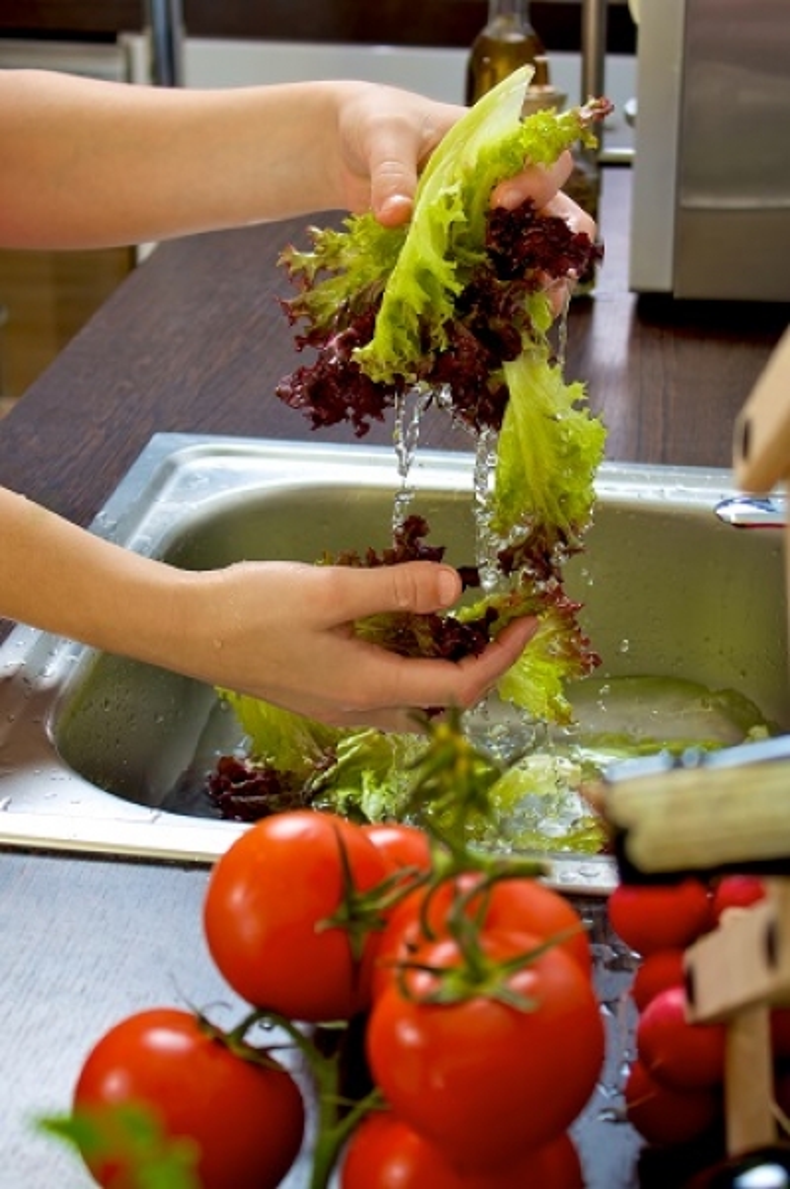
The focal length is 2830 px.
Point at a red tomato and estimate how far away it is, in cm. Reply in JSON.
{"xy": [488, 1053], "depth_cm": 90.3}
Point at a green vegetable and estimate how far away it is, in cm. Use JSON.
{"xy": [459, 222], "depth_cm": 124.8}
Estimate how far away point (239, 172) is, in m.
1.559
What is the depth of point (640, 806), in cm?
89.7
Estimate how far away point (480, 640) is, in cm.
130.8
